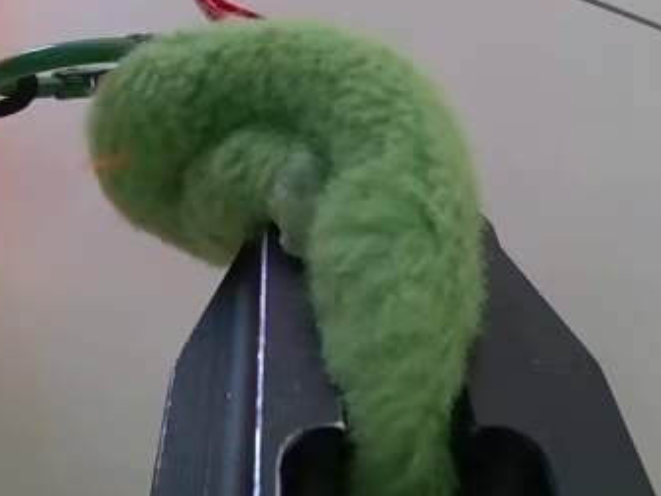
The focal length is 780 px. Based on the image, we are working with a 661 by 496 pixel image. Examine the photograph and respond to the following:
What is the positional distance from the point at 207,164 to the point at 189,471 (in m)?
0.032

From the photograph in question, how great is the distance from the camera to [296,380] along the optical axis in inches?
2.44

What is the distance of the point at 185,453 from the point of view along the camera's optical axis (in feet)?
0.196

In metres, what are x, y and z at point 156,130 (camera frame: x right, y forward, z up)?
(-0.018, 0.079, 0.012)

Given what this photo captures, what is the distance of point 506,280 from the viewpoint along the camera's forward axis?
7.7 cm

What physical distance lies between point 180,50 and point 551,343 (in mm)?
46

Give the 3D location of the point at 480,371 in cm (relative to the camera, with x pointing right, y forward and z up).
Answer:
(1.2, 6.5, -1.0)

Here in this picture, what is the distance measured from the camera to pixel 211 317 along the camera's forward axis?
7.0cm

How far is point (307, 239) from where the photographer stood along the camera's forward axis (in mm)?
70

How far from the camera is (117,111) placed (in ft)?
0.255

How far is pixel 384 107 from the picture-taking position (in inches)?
2.56

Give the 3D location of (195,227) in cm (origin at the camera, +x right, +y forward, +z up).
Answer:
(-1.4, 8.2, 0.2)

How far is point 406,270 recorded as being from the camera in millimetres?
61

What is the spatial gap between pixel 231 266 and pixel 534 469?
3.3 cm

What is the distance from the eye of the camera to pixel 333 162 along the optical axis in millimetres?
68
